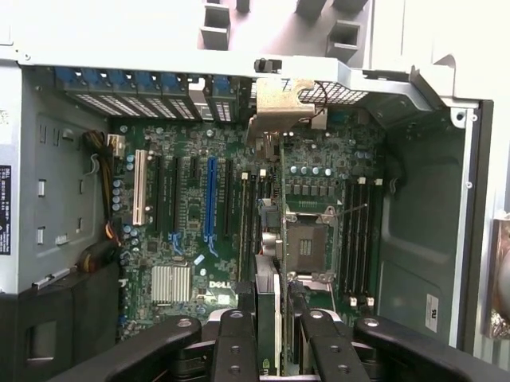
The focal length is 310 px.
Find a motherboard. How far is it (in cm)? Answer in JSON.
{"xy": [199, 208], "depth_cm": 36.9}
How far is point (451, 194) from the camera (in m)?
0.246
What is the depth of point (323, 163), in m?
0.374
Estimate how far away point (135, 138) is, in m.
0.364
